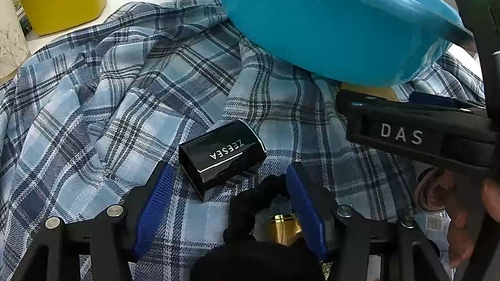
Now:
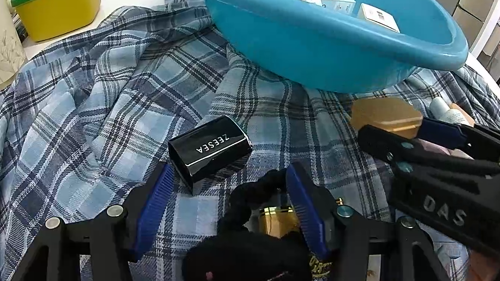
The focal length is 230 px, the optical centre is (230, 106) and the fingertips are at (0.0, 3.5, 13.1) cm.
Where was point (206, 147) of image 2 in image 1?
[220, 153]
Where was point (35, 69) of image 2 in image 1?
[38, 63]
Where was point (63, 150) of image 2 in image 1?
[66, 151]
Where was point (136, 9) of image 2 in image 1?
[144, 5]
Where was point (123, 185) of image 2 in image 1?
[129, 190]
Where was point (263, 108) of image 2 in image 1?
[276, 112]
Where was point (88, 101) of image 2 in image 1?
[92, 99]
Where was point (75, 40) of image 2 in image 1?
[80, 35]
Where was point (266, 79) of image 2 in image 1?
[279, 77]
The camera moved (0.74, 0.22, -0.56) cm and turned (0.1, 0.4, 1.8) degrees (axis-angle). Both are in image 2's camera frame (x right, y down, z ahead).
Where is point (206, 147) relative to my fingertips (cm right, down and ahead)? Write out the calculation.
Match in image 1: (220, 153)
Lens distortion: small
Without the rotation = (220, 153) rotated by (-0.1, -0.4, -1.8) degrees = (220, 154)
Parallax in x = 220 - 206 = 14 px
Pixels from centre = 220 - 230 = -10 px
Depth = (focal length * move right - pixels from centre * move ahead) / parallax = (230 * 0.74 - (-10) * (-0.56)) / 14 = (170.2 - 5.6) / 14 = 164.6 / 14 = 11.8 cm
Right of the camera = (x - centre x) * depth / focal length = (206 - 230) * 11.8 / 230 = -1.2 cm
Down from the camera = (y - centre y) * depth / focal length = (147 - 106) * 11.8 / 230 = 2.1 cm
From the fingertips = (right, down, depth) - fingertips = (-1.2, 2.1, 11.8) - (0.0, 3.5, 13.1) = (-1.2, -1.4, -1.3) cm
If I closed now, would that point be between the fingertips? maybe
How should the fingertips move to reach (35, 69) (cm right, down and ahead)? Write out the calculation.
Match in image 1: (38, 63)
Lens distortion: too large to triangulate
Depth ~ 17.7 cm
Right of the camera ~ -20.9 cm
Down from the camera ~ -4.0 cm
From the fingertips = (right, down, depth) - fingertips = (-20.9, -4.0, 17.7) - (0.0, 3.5, 13.1) = (-20.9, -7.5, 4.6) cm
If I closed now, would that point be between the fingertips? no
